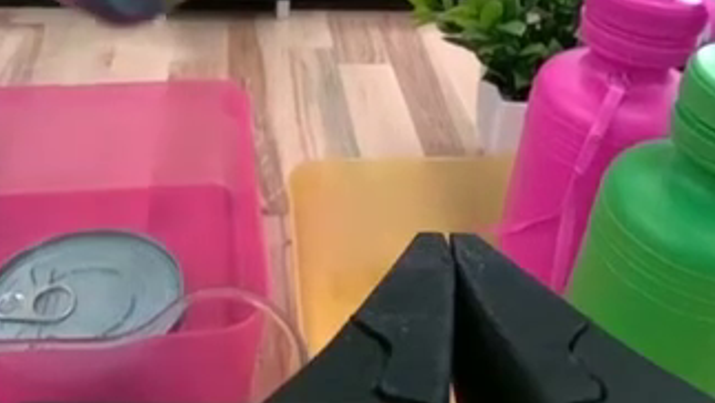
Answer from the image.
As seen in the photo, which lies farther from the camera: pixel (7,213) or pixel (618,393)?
pixel (7,213)

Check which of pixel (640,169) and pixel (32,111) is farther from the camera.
pixel (32,111)

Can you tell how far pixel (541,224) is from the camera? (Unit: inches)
12.5 inches

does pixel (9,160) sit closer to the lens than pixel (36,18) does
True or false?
true

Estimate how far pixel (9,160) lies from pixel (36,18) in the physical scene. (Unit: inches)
9.4 inches

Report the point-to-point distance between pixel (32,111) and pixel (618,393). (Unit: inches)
15.5 inches

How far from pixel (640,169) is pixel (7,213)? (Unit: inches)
13.2 inches

